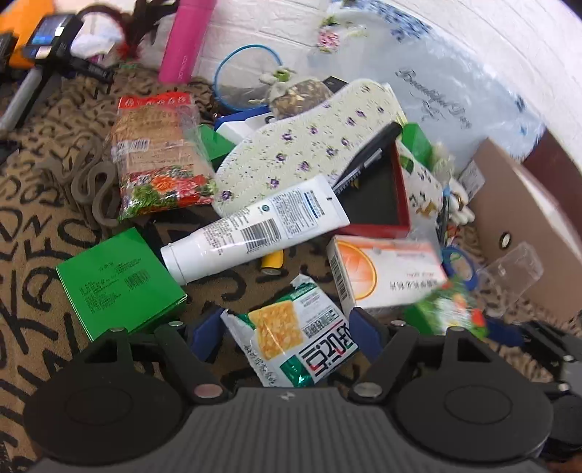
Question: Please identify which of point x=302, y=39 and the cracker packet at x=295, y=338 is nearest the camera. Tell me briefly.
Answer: Pretty sure it's the cracker packet at x=295, y=338.

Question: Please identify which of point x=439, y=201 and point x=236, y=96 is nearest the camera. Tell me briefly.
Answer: Pretty sure it's point x=439, y=201.

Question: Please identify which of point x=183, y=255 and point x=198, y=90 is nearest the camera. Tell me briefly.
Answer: Pretty sure it's point x=183, y=255.

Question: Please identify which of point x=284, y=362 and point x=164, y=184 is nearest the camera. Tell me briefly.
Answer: Pretty sure it's point x=284, y=362.

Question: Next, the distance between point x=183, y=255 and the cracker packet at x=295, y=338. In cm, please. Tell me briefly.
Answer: Around 7.7 centimeters, point to point.

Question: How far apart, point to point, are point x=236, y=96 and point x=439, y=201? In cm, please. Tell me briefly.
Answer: Approximately 27.0 centimeters.

